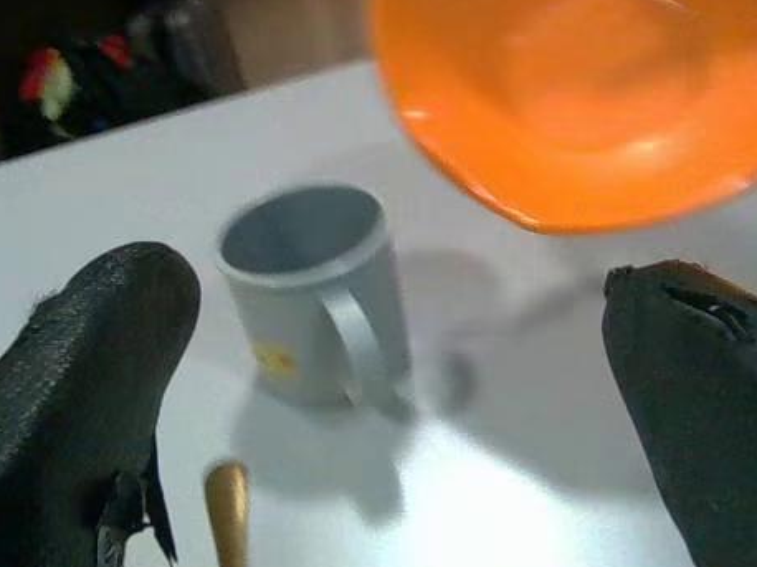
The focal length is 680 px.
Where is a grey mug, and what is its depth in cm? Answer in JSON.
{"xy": [301, 288], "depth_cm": 26.9}
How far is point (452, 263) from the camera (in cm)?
39.2
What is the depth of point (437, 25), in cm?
31.3
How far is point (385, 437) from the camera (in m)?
0.302
